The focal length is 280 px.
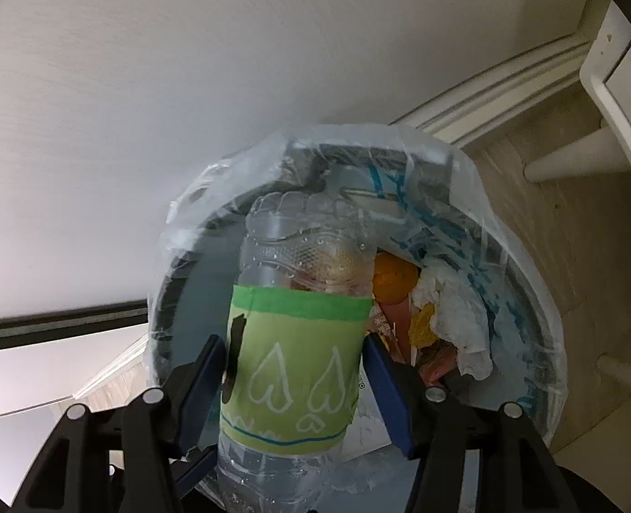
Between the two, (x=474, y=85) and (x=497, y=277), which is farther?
(x=474, y=85)

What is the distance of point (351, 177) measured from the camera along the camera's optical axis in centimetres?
11.7

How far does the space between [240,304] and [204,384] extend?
3.4 cm

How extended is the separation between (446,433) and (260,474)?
79 millimetres

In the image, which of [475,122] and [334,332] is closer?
[334,332]

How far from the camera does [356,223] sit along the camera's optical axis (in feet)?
0.389

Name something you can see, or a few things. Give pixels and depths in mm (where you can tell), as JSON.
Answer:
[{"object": "lined bin", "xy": [168, 300]}, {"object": "bottle", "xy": [296, 364], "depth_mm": 95}, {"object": "white wall", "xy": [113, 130]}]

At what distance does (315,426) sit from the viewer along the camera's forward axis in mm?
93

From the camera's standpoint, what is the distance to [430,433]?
0.063 m

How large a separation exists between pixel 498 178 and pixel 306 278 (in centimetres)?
38.8

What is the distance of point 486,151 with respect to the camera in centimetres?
34.5

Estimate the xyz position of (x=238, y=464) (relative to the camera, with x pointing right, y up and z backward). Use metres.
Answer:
(-0.032, -0.089, -0.093)

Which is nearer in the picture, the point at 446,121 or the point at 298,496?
the point at 298,496

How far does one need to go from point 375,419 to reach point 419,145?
20.3 centimetres

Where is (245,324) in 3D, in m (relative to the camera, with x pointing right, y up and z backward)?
(-0.027, -0.026, -0.103)

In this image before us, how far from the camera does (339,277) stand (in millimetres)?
109

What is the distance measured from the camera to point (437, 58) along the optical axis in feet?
0.674

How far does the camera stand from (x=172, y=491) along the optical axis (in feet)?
0.130
